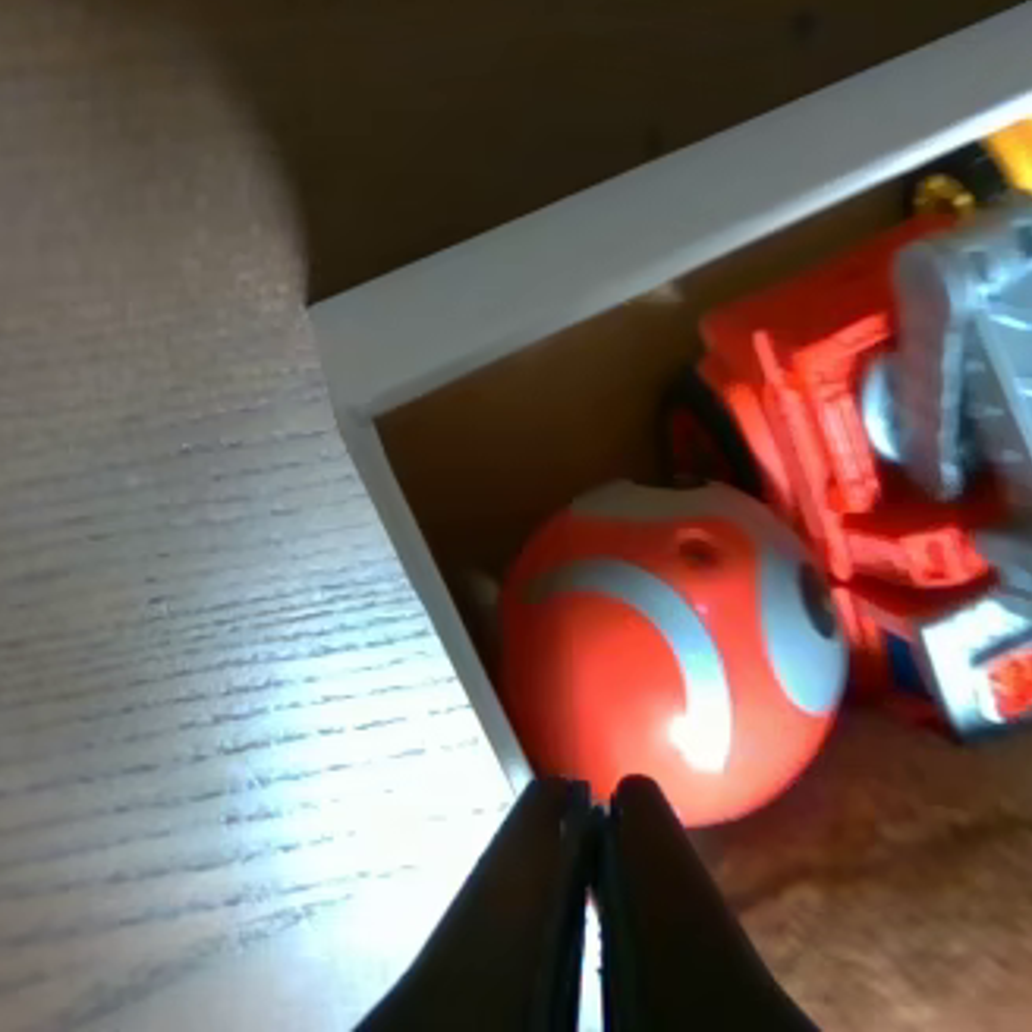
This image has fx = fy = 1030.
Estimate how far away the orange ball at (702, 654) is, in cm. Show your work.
True span ≈ 5.5 cm
Opposite edges: (504, 587), (837, 701)
Apparent span = √((837 - 504)² + (701 - 587)²) = 352 px
Depth = focal length × true span / apparent span = 1030 × 5.5 / 352 = 16.1 cm
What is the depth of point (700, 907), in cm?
6.8
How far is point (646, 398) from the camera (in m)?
0.207
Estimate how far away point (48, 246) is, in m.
0.173
